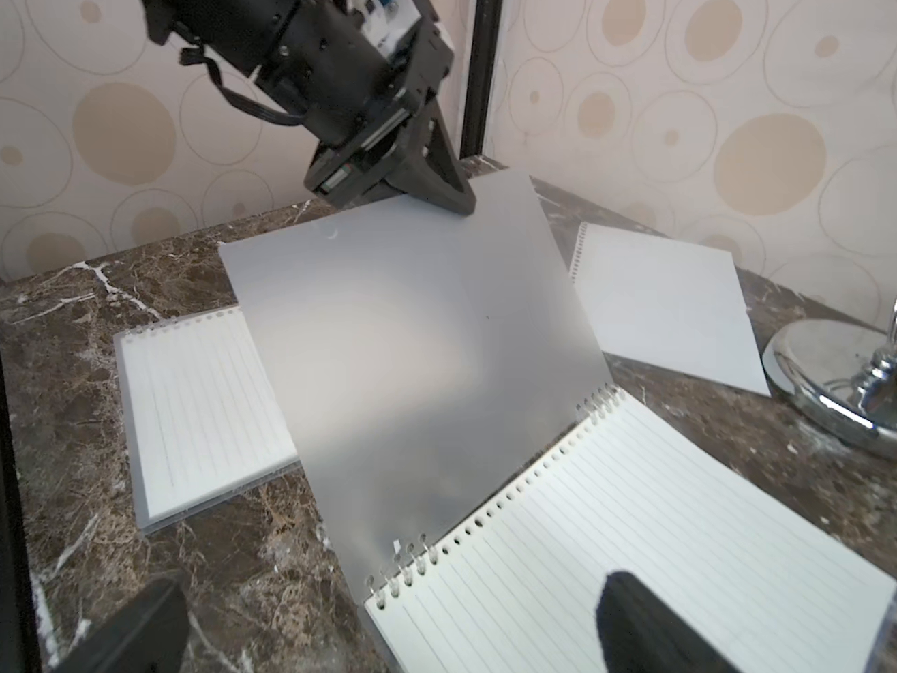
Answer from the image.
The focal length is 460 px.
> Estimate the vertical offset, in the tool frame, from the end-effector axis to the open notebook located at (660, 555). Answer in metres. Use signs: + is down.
0.144
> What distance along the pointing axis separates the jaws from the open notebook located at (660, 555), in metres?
0.131
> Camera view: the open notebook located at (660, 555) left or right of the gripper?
right
